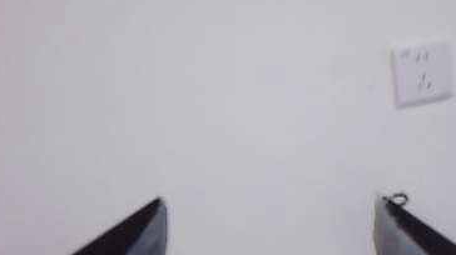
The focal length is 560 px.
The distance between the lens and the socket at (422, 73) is 84.0 centimeters.
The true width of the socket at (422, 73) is 9.4 centimeters.
